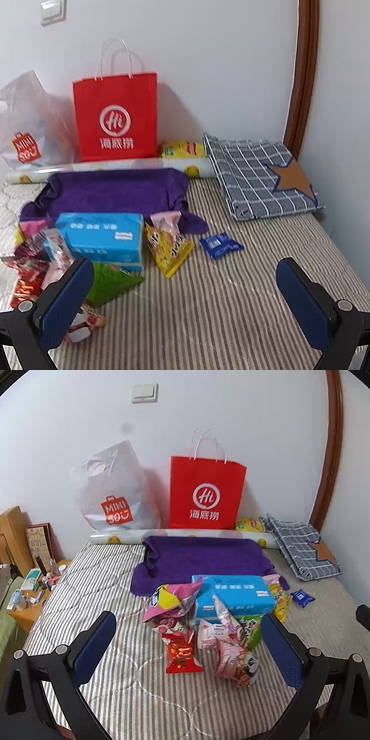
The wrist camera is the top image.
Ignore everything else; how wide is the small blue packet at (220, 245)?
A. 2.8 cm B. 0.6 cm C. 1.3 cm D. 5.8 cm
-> D
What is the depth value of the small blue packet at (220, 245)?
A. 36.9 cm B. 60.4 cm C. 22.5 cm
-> A
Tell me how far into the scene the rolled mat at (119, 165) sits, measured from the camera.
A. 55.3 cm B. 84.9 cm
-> A
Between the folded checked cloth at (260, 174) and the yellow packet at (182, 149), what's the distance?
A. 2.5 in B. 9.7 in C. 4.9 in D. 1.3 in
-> B
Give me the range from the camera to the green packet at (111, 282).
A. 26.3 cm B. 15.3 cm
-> A
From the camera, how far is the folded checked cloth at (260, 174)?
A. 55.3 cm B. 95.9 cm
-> A
